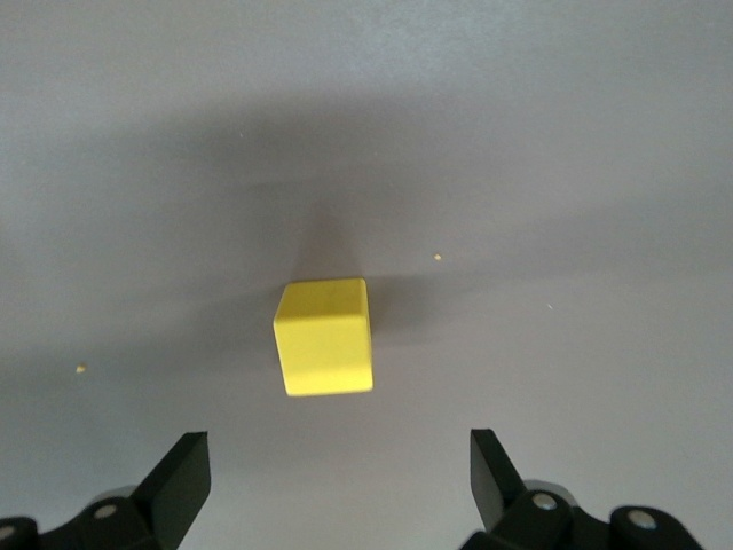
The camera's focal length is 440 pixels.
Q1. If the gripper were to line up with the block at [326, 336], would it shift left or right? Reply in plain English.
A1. Aligning the TCP with the block at [326, 336] requires a shift to the left.

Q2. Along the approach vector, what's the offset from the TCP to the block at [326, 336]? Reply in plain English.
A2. In the gripper's forward direction, the gap from the tips to the block at [326, 336] measures 8.2 centimetres.

